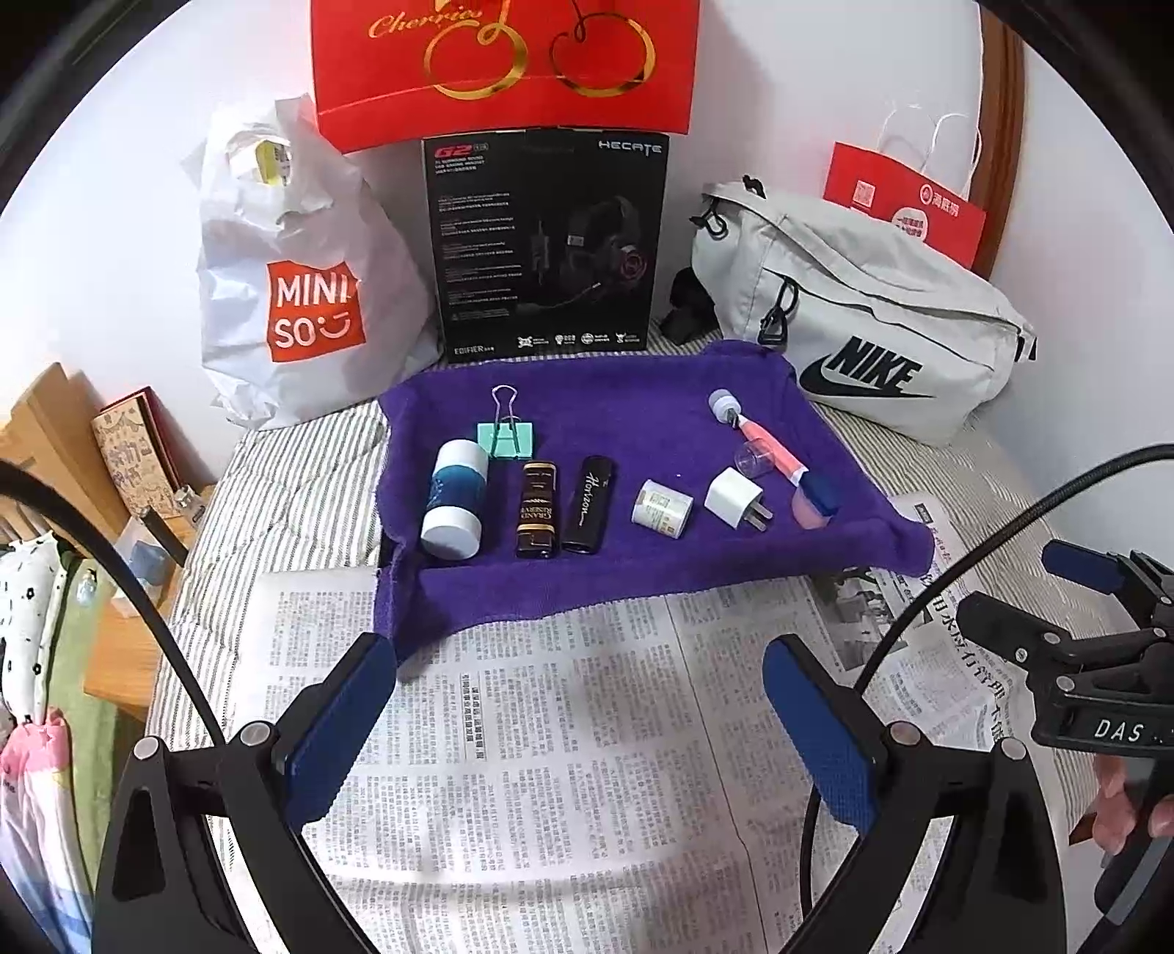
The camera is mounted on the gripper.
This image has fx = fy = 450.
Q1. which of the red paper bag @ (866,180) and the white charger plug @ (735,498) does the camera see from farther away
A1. The farther one is the red paper bag.

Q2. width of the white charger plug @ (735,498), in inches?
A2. Approximately 1.3 in.

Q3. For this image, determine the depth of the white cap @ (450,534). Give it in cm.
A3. The camera is 25.3 cm from the white cap @ (450,534).

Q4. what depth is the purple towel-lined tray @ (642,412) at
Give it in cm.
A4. Roughly 37.6 cm.

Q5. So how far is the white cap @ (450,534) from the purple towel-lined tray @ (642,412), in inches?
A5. It comes to 8.0 in.

